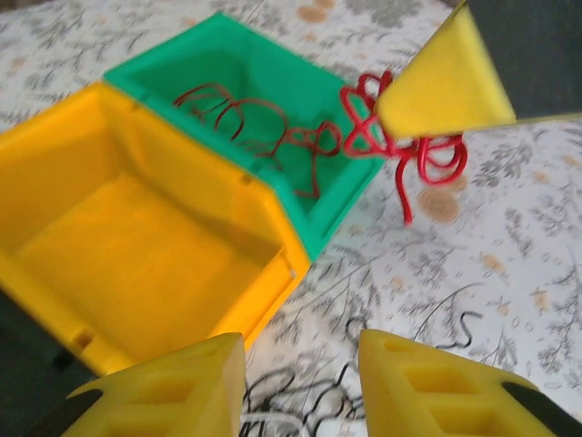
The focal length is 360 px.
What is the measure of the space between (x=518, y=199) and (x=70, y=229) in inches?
15.46

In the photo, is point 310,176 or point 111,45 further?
point 111,45

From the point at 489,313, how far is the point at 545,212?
14.0 cm

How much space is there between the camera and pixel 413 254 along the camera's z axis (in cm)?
29.1

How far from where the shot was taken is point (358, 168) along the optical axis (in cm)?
27.6

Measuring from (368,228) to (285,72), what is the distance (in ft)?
0.472

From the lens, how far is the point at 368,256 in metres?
0.284

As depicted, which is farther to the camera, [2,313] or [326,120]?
[326,120]

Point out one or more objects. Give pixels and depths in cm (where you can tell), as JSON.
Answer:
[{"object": "floral tabletop", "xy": [509, 256], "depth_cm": 30.7}, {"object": "finer dark red wire", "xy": [241, 128]}]

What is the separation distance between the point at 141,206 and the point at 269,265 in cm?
12.0

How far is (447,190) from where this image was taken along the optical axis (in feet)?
1.100

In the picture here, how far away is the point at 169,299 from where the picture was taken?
9.31 inches

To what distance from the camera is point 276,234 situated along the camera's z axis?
0.709 feet

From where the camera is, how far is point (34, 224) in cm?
23.3

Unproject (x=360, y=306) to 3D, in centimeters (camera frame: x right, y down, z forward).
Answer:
(4.9, 6.4, 26.0)

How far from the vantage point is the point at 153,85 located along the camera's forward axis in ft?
0.826

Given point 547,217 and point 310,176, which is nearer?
point 310,176

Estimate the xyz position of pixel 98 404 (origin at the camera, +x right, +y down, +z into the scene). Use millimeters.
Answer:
(-34, 32, 61)
